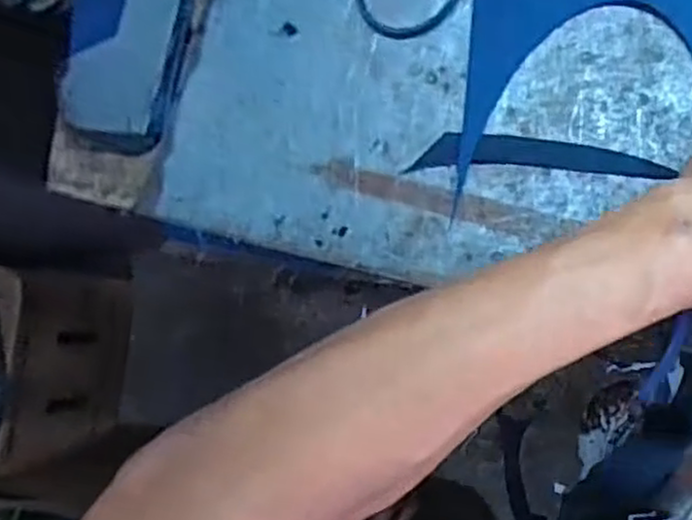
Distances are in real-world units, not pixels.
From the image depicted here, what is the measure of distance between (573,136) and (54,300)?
1147 millimetres

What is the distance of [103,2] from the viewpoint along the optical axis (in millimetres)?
539

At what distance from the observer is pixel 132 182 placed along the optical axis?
539 mm

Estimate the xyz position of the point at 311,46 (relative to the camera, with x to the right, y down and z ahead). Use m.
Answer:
(-0.013, -0.131, 0.511)

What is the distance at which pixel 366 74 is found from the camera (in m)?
0.49

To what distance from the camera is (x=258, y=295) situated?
1.53 m

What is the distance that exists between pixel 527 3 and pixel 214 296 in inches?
44.79

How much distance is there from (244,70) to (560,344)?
31.9cm

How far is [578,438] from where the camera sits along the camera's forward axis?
1210 millimetres

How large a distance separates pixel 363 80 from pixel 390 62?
0.02 m

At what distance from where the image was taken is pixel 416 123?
0.48 m

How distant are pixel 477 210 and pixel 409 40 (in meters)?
0.12

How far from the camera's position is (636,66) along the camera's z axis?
17.32 inches

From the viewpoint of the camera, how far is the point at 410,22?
488 mm

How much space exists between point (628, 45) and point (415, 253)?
0.596 ft

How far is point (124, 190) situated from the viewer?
21.36 inches

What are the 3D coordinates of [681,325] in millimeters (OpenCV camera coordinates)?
(197, 36, 402)

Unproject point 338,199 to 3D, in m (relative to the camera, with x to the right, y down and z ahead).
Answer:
(0.001, -0.036, 0.489)
